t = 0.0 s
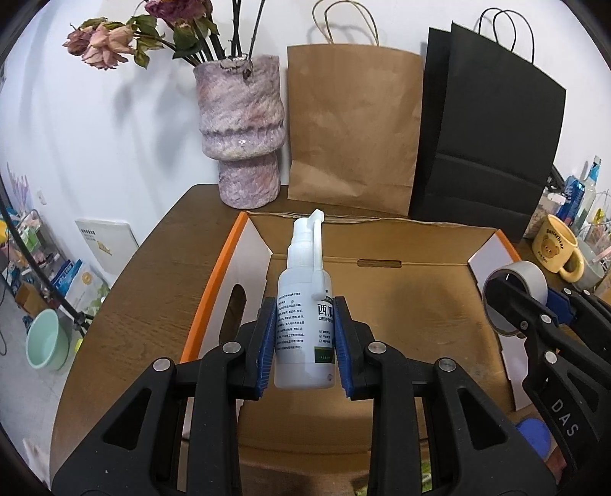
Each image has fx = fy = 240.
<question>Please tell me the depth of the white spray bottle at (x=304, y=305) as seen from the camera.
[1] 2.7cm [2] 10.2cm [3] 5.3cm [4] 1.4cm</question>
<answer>[2] 10.2cm</answer>
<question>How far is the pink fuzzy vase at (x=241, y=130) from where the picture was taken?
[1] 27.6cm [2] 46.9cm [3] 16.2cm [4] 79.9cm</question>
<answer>[1] 27.6cm</answer>
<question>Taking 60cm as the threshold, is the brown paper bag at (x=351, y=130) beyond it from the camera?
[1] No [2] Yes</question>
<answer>[1] No</answer>
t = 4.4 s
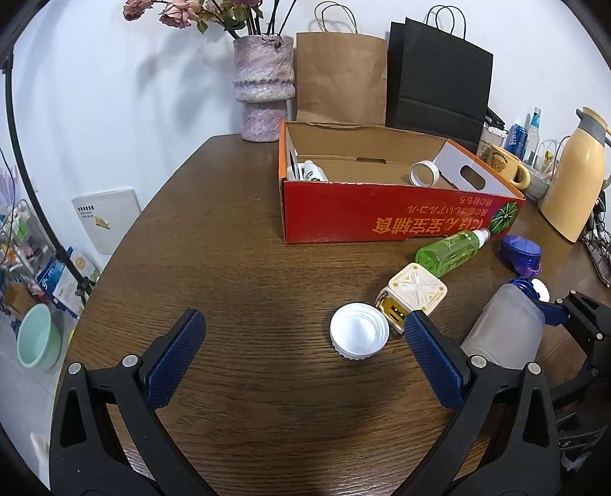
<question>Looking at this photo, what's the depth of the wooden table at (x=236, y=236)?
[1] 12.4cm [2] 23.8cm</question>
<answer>[2] 23.8cm</answer>
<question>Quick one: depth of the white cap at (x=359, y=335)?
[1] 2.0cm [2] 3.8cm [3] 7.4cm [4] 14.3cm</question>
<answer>[4] 14.3cm</answer>
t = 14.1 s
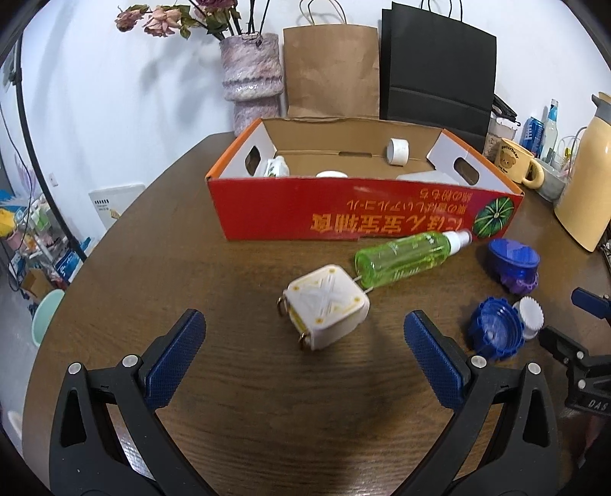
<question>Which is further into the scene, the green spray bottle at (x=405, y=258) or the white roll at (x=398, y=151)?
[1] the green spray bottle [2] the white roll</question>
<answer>[2] the white roll</answer>
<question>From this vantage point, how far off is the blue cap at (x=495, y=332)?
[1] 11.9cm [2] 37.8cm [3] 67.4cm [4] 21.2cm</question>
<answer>[1] 11.9cm</answer>
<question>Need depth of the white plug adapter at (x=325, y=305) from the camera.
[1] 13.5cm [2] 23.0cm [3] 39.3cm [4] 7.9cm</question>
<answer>[1] 13.5cm</answer>
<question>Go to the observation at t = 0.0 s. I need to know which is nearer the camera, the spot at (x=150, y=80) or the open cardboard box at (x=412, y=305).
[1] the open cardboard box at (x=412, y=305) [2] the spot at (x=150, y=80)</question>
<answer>[1] the open cardboard box at (x=412, y=305)</answer>
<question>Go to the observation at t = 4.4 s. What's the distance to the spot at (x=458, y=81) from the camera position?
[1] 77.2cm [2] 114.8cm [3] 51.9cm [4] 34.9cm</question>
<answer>[4] 34.9cm</answer>
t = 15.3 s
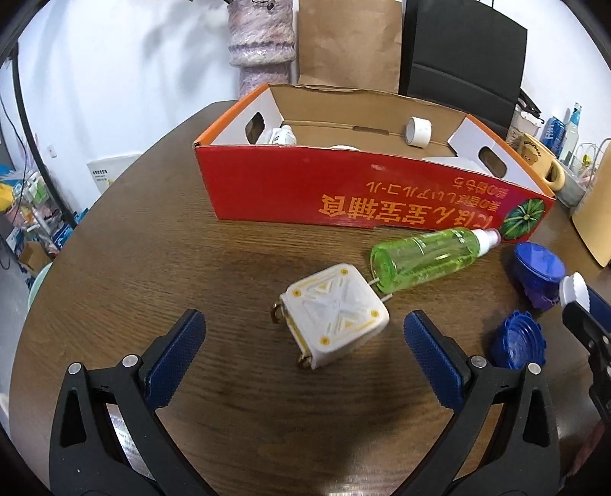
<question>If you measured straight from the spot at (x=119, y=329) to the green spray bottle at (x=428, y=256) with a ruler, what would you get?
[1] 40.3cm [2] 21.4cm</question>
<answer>[2] 21.4cm</answer>
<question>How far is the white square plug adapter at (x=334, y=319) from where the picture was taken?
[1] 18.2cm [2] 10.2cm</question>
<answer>[2] 10.2cm</answer>
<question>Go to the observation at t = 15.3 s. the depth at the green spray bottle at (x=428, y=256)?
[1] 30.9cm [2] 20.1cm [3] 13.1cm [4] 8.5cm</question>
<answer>[3] 13.1cm</answer>
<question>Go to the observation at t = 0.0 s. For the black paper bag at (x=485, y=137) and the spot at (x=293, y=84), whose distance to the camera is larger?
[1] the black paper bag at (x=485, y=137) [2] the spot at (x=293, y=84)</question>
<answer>[2] the spot at (x=293, y=84)</answer>
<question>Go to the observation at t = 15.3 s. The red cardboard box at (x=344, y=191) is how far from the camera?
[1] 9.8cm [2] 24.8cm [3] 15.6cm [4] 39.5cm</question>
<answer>[3] 15.6cm</answer>
